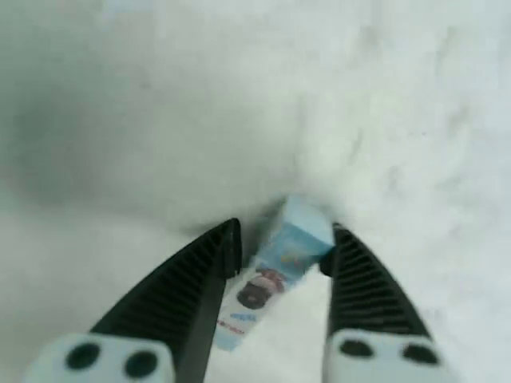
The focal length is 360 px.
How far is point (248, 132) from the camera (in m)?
0.13
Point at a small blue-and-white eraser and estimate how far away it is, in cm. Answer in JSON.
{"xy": [275, 263], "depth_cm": 12.9}
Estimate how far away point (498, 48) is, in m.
0.12
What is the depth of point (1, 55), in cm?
11.8
